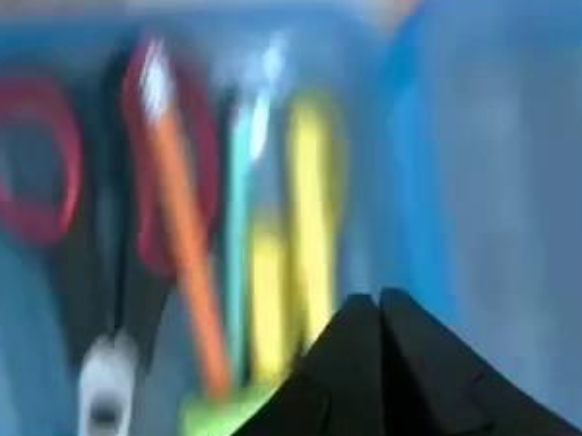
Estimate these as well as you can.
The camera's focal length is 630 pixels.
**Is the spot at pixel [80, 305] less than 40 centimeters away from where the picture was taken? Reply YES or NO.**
YES

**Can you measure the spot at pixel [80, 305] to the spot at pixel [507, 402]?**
15.7 centimeters

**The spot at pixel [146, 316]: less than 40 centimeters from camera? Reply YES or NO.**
YES

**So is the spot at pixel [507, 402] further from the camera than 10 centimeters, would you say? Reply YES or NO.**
NO

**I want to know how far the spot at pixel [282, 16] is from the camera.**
21.2 centimeters

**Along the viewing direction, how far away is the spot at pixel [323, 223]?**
21.4 centimeters

